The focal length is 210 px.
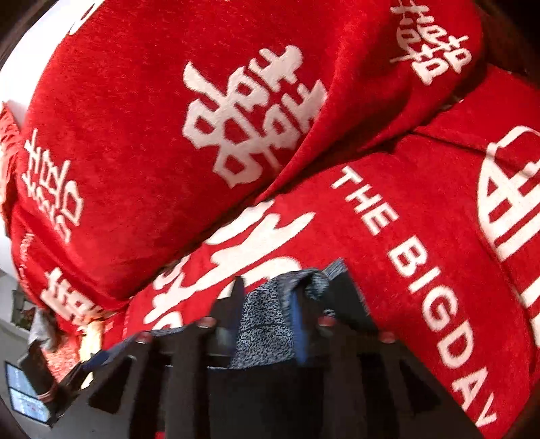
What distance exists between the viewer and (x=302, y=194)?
0.267m

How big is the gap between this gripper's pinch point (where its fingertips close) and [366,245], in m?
0.112

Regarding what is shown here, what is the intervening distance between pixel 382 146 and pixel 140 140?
32.9 centimetres

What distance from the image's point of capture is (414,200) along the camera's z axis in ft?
0.574

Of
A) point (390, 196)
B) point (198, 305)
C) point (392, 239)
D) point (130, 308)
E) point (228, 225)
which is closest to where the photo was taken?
point (392, 239)

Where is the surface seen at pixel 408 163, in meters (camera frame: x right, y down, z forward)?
(0.179, -0.083, 0.203)

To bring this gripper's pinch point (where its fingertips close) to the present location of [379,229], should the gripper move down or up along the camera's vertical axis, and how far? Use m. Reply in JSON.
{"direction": "up", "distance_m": 0.037}

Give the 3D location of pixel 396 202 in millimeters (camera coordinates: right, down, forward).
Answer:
(139, -30, 186)

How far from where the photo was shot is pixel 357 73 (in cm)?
17.2

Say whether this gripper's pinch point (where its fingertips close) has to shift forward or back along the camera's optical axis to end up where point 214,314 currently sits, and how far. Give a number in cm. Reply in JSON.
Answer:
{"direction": "back", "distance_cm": 4.3}

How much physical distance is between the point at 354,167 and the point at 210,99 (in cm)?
19.7

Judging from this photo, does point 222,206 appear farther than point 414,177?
Yes

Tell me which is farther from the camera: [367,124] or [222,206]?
[222,206]

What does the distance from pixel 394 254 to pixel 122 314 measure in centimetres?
73.7

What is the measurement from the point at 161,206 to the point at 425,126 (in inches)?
15.96

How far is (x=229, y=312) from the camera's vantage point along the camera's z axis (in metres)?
0.087

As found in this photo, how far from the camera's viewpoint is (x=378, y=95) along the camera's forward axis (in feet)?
0.619

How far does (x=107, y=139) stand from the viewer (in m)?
0.218

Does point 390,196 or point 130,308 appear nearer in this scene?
point 390,196

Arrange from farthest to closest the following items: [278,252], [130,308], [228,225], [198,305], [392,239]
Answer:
[130,308]
[228,225]
[198,305]
[278,252]
[392,239]

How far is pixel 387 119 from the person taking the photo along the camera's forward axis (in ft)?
0.694

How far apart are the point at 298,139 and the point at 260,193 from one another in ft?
0.334

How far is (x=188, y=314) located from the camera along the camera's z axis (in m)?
0.277

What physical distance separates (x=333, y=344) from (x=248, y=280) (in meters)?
0.190

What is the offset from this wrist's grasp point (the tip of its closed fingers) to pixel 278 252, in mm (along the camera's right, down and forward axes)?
(16, -11, 113)

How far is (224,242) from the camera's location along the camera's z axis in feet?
1.041

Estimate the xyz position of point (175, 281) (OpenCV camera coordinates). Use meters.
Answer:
(-0.167, 0.096, 0.354)
